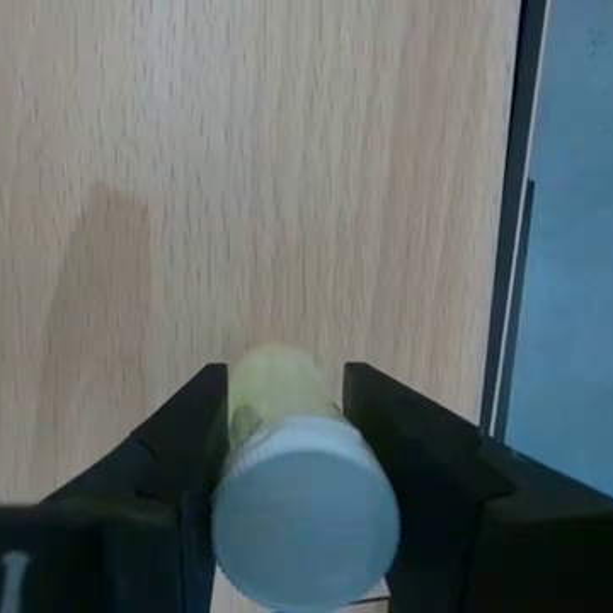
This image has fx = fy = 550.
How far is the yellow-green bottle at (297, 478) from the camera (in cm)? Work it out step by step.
Physical size ≈ 2.3 cm
Edges: (220, 478), (387, 478)
Size in pixels = 387 - 220 = 167 px
Distance from the camera = focal length × physical size / size in pixels = 550 × 2.3 / 167 = 7.6 cm
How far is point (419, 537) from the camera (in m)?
0.073
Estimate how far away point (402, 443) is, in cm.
7.7
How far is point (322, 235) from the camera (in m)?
0.137
